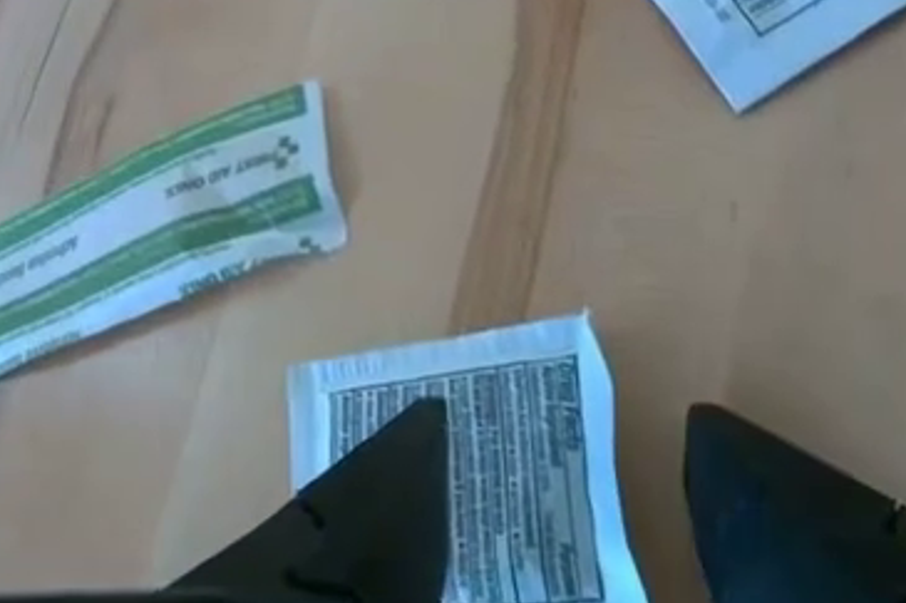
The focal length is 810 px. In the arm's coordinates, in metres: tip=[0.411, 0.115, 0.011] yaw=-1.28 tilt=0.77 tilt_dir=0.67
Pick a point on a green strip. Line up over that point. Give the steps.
Green strip: at (284, 105)
Spot straight below the gripper: (584, 441)
Offset right in the picture ≈ -0.053 m
Offset up in the picture ≈ 0.063 m
Picture right, in the arm's axes = (cos(yaw), sin(yaw)) = (cos(-1.28), sin(-1.28)) = (0.287, -0.958)
Picture up, in the arm's axes = (-sin(yaw), cos(yaw)) = (0.958, 0.287)
Move = offset right * picture right + offset up * picture up = -0.053 * (0.287, -0.958) + 0.063 * (0.958, 0.287) = (0.045, 0.069) m
Goal = tip + move = (0.411, 0.115) + (0.045, 0.069) = (0.456, 0.184) m
Distance to move = sqrt(0.045^2 + 0.069^2) = 0.082 m
Lined up to begin with (within 0.02 m)? 0.082 >= 0.02, so no
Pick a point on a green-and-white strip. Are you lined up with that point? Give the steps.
Green-and-white strip: at (212, 204)
Spot straight below the gripper: (584, 441)
Offset right in the picture ≈ -0.068 m
Offset up in the picture ≈ 0.046 m
Picture right, in the arm's axes = (cos(yaw), sin(yaw)) = (cos(-1.28), sin(-1.28)) = (0.287, -0.958)
Picture up, in the arm's axes = (-sin(yaw), cos(yaw)) = (0.958, 0.287)
Move = offset right * picture right + offset up * picture up = -0.068 * (0.287, -0.958) + 0.046 * (0.958, 0.287) = (0.025, 0.078) m
Goal = tip + move = (0.411, 0.115) + (0.025, 0.078) = (0.436, 0.193) m
Distance to move = sqrt(0.025^2 + 0.078^2) = 0.082 m
Lined up (within 0.02 m)? 0.082 >= 0.02, so no
